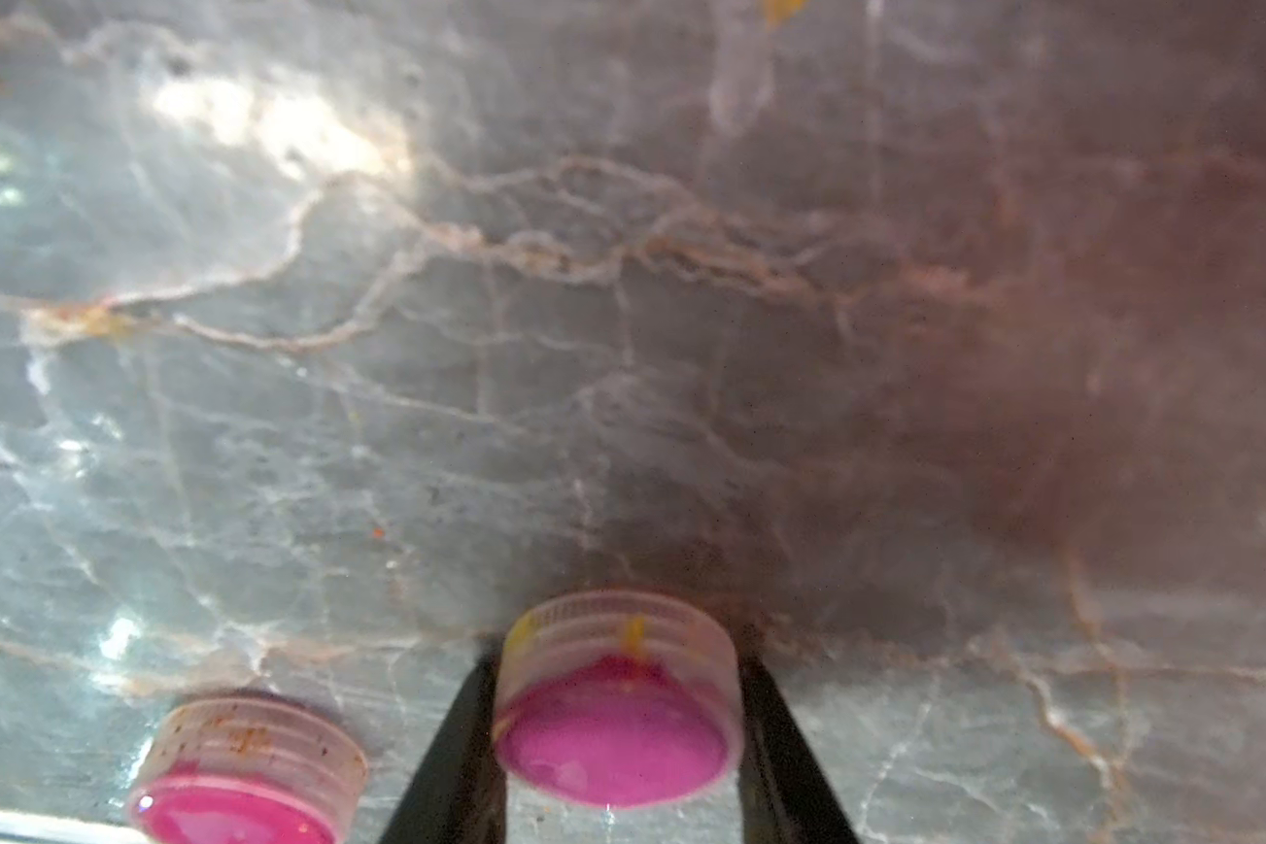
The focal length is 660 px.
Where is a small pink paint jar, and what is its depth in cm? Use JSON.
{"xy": [256, 774], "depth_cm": 9.8}
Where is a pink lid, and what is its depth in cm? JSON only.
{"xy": [611, 737], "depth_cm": 8.2}
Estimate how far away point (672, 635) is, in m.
0.08
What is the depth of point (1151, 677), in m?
0.09
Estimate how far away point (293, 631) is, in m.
0.09
